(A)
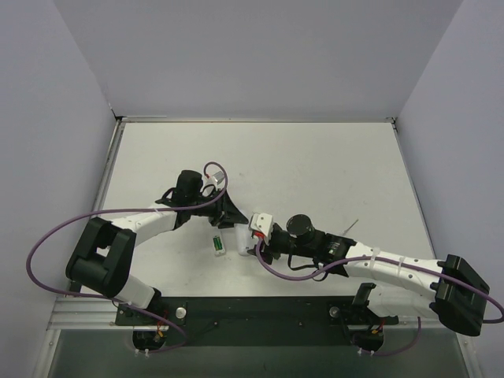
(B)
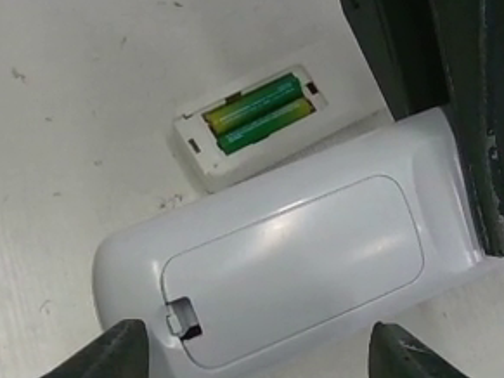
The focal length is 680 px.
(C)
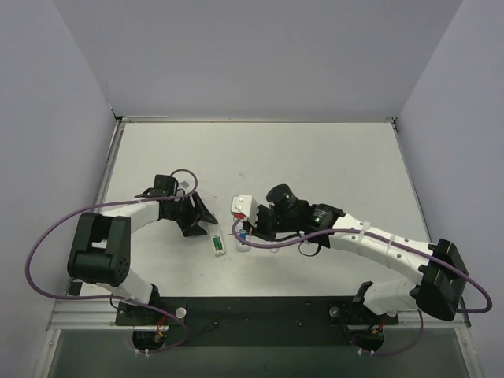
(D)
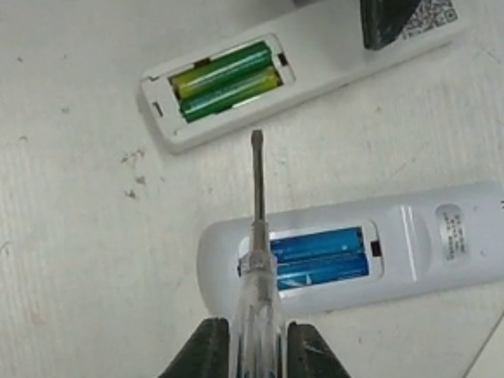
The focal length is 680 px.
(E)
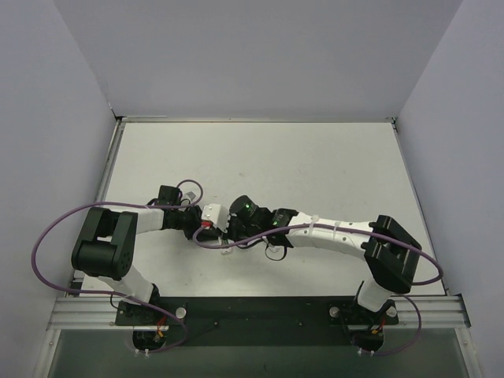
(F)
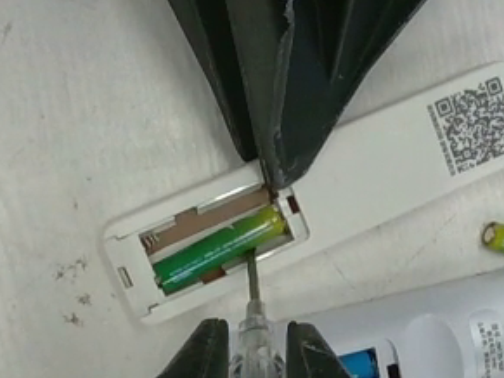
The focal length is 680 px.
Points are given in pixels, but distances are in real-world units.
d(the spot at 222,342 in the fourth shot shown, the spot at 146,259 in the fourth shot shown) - 6.9 inches
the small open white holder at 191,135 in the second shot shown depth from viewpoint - 11.2 inches
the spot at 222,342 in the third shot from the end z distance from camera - 5.1 inches
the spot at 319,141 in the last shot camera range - 8.2 inches
